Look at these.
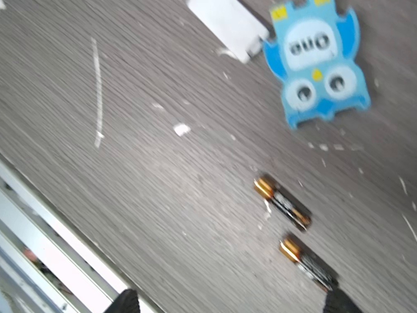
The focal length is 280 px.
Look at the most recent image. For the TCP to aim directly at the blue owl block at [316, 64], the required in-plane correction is 5cm right and 5cm up.
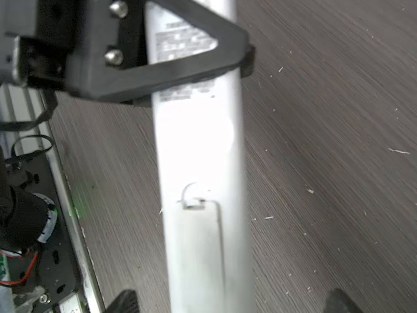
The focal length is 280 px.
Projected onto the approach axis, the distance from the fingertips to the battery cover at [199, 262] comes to 4cm.
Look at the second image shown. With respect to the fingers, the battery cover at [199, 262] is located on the left.
